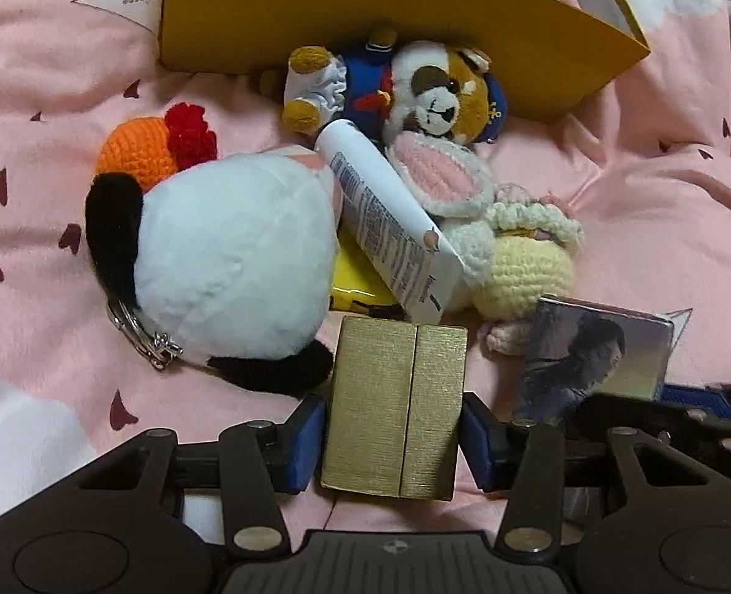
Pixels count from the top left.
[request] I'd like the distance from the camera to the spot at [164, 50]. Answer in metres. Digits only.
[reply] 0.209
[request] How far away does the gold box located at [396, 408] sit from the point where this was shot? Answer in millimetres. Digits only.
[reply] 142
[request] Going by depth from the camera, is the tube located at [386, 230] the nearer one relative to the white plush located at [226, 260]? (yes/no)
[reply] no
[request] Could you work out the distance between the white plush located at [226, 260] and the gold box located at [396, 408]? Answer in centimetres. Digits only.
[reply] 7.2
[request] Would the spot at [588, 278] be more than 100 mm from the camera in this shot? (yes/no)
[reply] yes
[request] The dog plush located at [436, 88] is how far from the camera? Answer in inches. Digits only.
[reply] 8.7
